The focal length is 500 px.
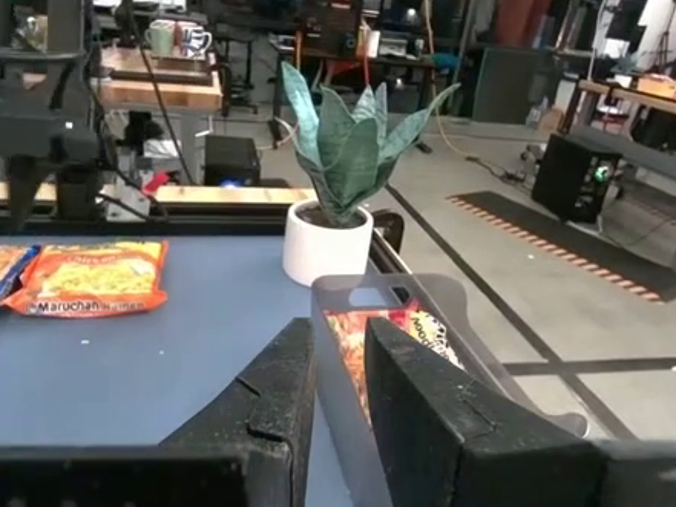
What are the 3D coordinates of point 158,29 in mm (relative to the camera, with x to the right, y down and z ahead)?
(-634, -789, 1716)

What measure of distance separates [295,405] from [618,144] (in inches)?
140.77

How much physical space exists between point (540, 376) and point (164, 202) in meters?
1.495

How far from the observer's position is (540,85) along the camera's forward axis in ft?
16.676

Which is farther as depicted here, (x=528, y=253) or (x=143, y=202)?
(x=528, y=253)

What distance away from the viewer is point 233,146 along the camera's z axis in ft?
7.057

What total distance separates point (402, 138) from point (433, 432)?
0.435 metres

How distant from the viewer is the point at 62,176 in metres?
0.564

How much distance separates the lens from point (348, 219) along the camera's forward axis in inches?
22.01

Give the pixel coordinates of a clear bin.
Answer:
(428, 339)

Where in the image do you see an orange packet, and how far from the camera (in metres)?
(98, 278), 0.453 metres

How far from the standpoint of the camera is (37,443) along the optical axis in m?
0.315

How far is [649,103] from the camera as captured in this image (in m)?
2.806

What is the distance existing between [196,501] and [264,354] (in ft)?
0.165

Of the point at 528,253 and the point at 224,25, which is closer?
the point at 528,253

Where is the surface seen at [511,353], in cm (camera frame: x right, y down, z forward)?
(61.8, 35.8, 183.4)

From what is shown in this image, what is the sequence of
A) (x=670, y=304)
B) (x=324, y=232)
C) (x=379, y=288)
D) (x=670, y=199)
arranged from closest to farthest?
(x=379, y=288) → (x=324, y=232) → (x=670, y=304) → (x=670, y=199)

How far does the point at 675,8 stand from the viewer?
3.559 meters

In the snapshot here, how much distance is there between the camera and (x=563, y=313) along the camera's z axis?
84.16 inches
